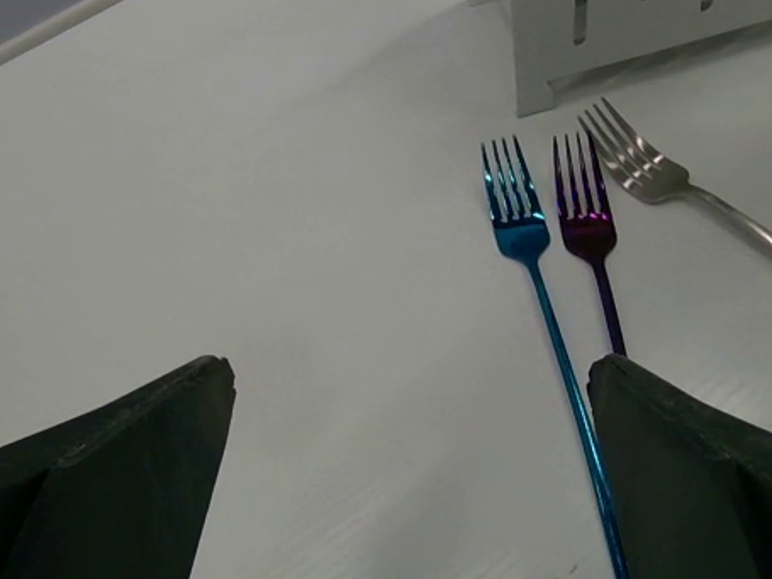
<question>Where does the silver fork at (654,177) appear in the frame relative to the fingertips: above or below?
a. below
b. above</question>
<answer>b</answer>
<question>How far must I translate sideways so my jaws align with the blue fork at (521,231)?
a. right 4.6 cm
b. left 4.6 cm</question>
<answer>a</answer>
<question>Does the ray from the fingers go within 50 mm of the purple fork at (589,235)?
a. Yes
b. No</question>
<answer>b</answer>
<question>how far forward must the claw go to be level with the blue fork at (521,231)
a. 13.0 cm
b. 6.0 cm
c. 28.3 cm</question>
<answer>a</answer>
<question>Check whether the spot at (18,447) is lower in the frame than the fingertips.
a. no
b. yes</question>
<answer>b</answer>
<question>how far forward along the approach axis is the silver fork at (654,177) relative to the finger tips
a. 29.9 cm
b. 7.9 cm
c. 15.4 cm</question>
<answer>c</answer>
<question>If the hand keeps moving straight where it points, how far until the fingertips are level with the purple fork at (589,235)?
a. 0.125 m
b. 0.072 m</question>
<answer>a</answer>
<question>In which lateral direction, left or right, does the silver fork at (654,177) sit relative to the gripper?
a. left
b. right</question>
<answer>b</answer>
